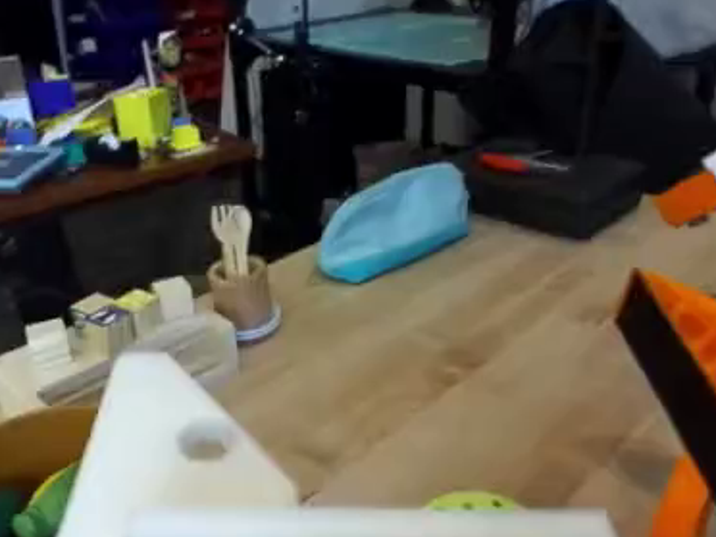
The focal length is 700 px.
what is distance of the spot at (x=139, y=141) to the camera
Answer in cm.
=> 166.1
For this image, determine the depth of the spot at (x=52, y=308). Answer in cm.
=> 157.2
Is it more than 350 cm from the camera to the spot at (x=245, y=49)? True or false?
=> False.
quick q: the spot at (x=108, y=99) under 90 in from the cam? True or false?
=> True.
